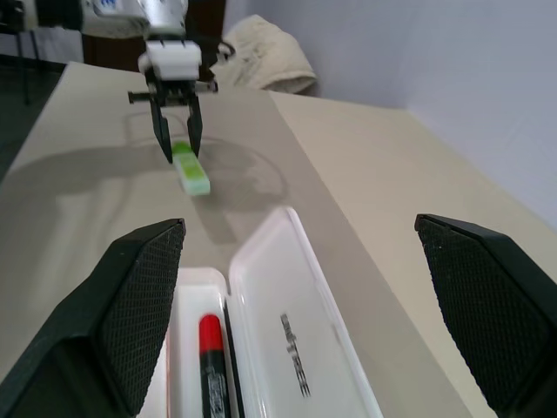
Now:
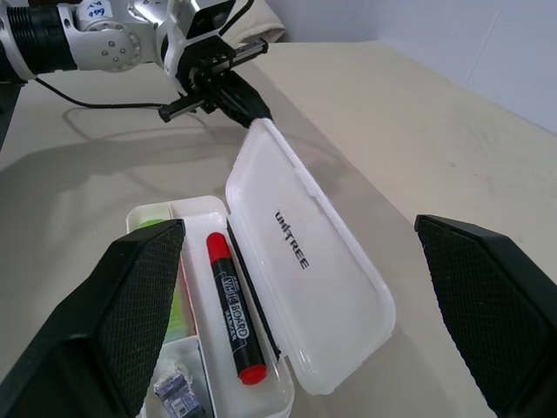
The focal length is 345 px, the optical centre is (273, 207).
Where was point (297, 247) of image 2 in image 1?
[299, 366]
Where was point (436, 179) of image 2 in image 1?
hidden
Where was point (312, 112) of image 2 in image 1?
[331, 180]
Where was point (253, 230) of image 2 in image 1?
[253, 322]
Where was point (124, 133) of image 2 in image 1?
[136, 171]
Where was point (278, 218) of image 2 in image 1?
[283, 321]
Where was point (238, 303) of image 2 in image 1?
[222, 413]
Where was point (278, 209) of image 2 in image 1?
[286, 312]
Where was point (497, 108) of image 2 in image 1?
[517, 206]
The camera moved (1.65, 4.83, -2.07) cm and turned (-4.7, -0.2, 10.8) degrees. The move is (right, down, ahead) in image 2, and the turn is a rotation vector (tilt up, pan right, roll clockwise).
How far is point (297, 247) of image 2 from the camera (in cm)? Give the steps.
Same point in image 1: (299, 366)
Lens distortion: small
Corrected for the turn = (299, 366) rotated by (4.7, 0.2, -10.8) degrees = (325, 326)
Disparity in y = 326 − 247 = 79 px
Pixels from centre = 326 − 207 = 119 px
Depth = (focal length × move down − pixels from centre × move ahead) ÷ disparity = (345 × 4.83 − 119 × (-2.07)) ÷ 79 = (1666.35 − (-246.33)) ÷ 79 = 1912.68 ÷ 79 = 24.2 cm
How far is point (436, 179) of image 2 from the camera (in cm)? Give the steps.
Same point in image 1: hidden, so can't triangulate
Depth by eye ≈ 42.5 cm
